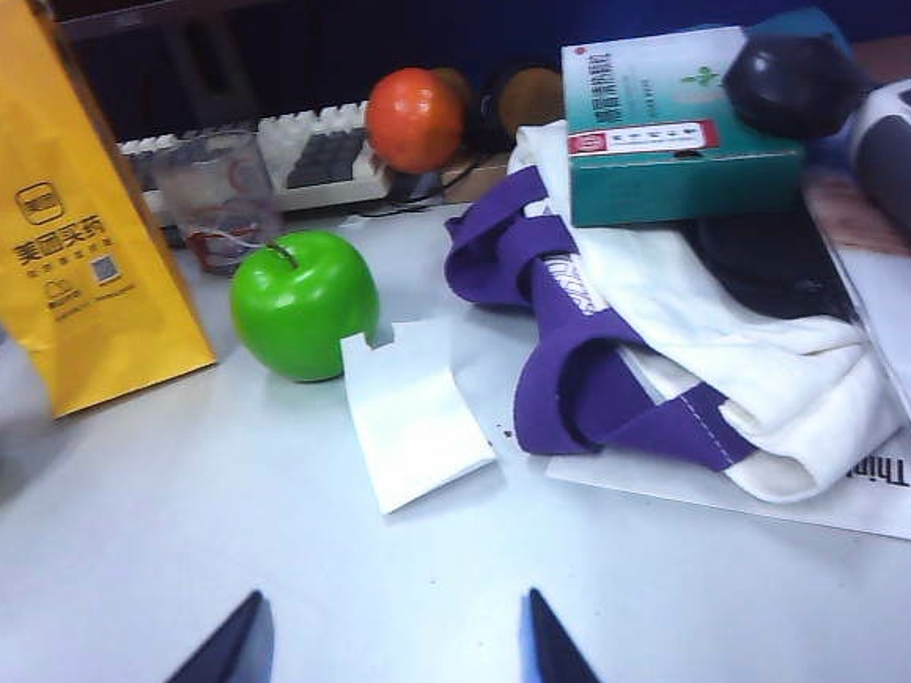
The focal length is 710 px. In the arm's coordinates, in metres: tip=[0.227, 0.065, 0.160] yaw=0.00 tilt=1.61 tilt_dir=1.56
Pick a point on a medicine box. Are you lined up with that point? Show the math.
Medicine box: at (677, 126)
Going straight down, the gripper lands: below the image
Gap right in the image ~ 0.105 m
Gap up in the image ~ 0.297 m
Image right, in the arm's axes = (cos(yaw), sin(yaw)) = (cos(0.00), sin(0.00)) = (1.000, 0.000)
Image up, in the arm's axes = (-sin(yaw), cos(yaw)) = (0.000, 1.000)
Move = gap right * image right + gap up * image up = 0.105 * (1.000, 0.000) + 0.297 * (0.000, 1.000) = (0.105, 0.297) m
New position = tip + move = (0.227, 0.065) + (0.105, 0.297) = (0.332, 0.362) m
Distance to move = sqrt(0.105**2 + 0.297**2) = 0.315 m
Lined up (within 0.02 m)? 0.315 >= 0.02, so no
